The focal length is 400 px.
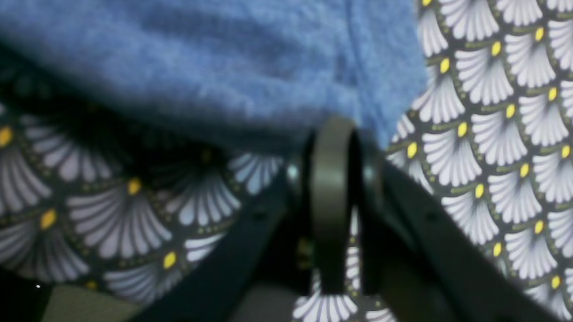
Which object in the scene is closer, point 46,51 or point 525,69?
point 46,51

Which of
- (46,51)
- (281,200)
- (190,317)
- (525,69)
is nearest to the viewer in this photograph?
(190,317)

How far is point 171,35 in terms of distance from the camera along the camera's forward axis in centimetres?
13.8

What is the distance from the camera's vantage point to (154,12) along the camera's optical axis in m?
0.136

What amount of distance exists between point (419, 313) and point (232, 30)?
0.347ft

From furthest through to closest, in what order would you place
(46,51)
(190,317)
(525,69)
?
(525,69) → (46,51) → (190,317)

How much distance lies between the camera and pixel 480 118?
0.171 meters

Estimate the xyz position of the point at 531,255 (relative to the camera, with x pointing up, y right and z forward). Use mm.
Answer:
(-46, 120, 177)

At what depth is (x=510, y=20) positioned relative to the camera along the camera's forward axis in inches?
6.82

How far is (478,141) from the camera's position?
0.562 feet

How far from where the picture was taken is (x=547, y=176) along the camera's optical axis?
177 millimetres

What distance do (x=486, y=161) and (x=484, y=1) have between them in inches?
2.81

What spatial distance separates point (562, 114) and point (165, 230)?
0.610 feet

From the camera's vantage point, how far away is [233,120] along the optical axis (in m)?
0.131

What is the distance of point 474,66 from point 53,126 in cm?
16.5

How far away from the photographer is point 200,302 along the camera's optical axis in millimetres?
63

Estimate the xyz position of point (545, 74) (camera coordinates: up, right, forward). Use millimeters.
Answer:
(42, 124, 177)

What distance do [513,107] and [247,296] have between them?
0.163 meters

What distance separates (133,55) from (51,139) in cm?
4.2

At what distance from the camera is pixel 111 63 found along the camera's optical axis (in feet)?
0.428

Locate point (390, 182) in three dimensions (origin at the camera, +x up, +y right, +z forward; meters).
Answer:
(-0.005, 0.025, 0.093)

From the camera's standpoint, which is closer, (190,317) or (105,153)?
(190,317)
